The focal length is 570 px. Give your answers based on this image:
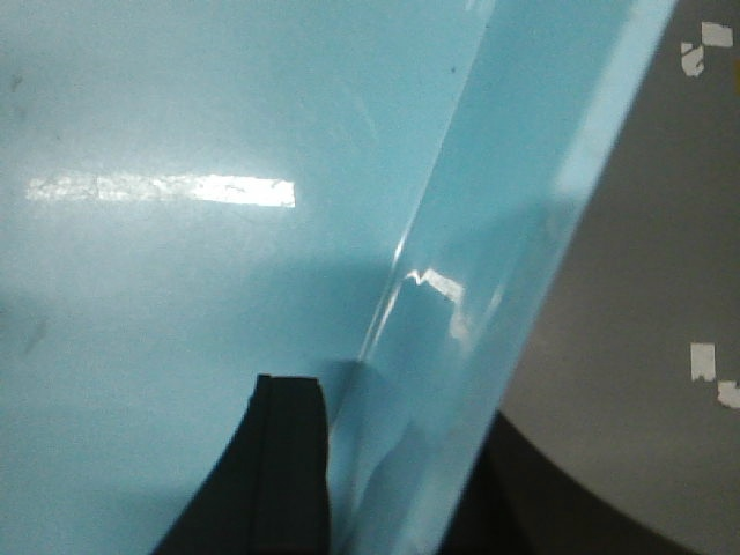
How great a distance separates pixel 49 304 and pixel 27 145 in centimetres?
4.0

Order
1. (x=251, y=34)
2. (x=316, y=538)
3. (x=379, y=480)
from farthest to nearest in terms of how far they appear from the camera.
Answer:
(x=251, y=34)
(x=379, y=480)
(x=316, y=538)

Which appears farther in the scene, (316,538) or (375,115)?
(375,115)

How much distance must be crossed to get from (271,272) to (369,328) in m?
0.03

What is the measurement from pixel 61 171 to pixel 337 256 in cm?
7.2

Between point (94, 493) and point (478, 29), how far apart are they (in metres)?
0.16

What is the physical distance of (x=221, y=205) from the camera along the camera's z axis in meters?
0.15

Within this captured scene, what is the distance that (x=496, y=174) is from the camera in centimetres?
10.5

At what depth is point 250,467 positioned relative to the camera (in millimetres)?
81

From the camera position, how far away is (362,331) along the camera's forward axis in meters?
0.15

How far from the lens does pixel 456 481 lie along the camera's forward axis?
75 mm

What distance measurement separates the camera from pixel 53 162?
14.4 cm

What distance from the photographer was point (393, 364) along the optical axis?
125 mm

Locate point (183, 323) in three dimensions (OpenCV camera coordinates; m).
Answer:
(-0.050, 0.017, 0.155)

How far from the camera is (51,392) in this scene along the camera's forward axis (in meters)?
0.15

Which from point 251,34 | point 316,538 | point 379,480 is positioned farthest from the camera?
point 251,34

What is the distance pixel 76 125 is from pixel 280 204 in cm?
5.3

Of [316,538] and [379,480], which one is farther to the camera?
[379,480]

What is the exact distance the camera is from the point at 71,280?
0.15 metres

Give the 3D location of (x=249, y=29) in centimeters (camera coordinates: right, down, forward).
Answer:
(-3.0, -5.7, 14.4)

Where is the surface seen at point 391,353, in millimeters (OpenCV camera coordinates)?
(5, 22, 130)

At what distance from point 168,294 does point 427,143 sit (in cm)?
7.9
